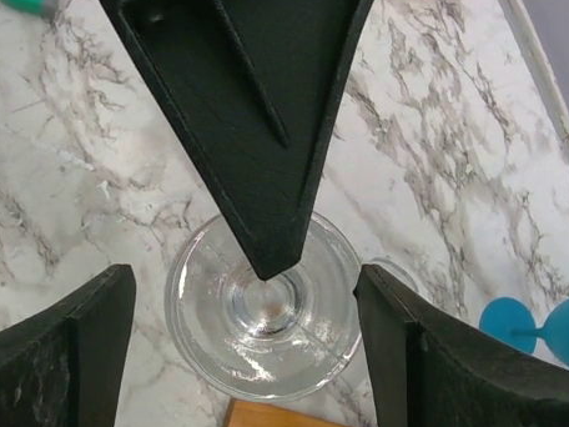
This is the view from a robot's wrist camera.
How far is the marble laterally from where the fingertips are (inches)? 7.8 left
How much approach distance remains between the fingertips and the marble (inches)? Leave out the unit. 9.4
